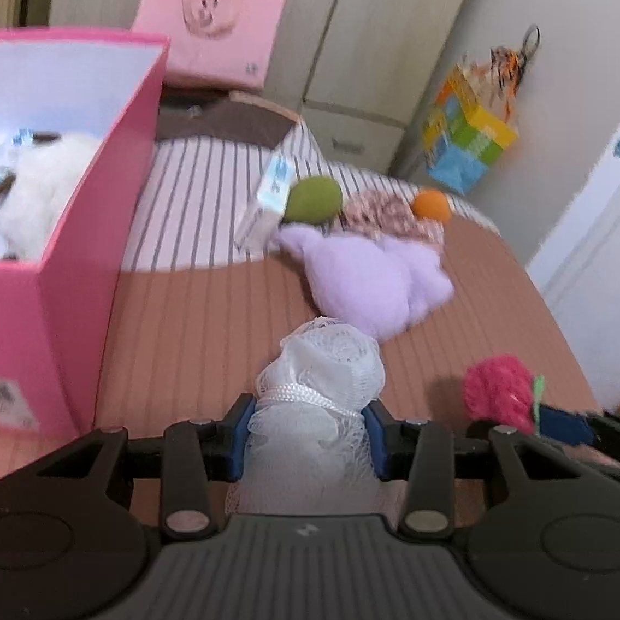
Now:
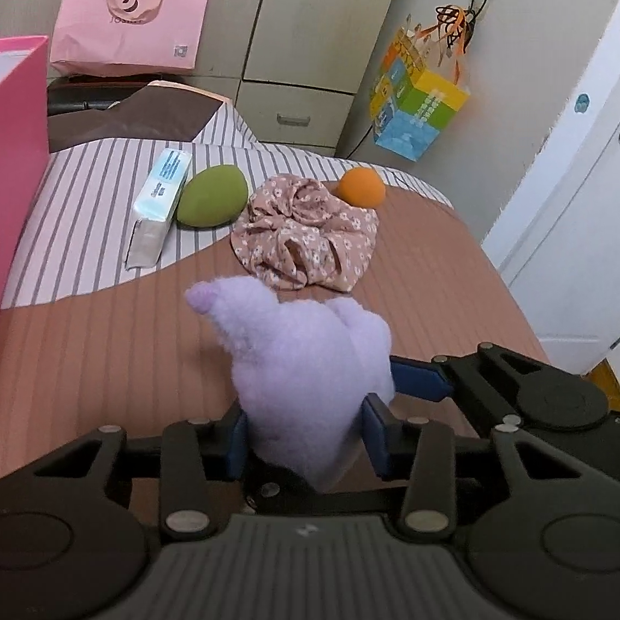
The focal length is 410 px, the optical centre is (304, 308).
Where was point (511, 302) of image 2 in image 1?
[551, 320]
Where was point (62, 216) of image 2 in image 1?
[173, 200]
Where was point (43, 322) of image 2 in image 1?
[163, 288]
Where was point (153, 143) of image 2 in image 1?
[248, 147]
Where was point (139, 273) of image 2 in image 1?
[249, 257]
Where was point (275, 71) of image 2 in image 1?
[334, 97]
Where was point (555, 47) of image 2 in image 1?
[598, 94]
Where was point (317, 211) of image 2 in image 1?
[401, 223]
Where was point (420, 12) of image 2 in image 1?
[476, 52]
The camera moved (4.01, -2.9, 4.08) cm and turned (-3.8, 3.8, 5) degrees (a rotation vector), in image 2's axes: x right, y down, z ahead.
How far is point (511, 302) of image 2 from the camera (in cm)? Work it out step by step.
In image 1: (551, 320)
Lens distortion: too large to triangulate
Estimated depth ≈ 34.4 cm
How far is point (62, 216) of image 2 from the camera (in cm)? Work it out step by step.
In image 1: (173, 200)
Lens distortion: too large to triangulate
Estimated depth ≈ 24.4 cm
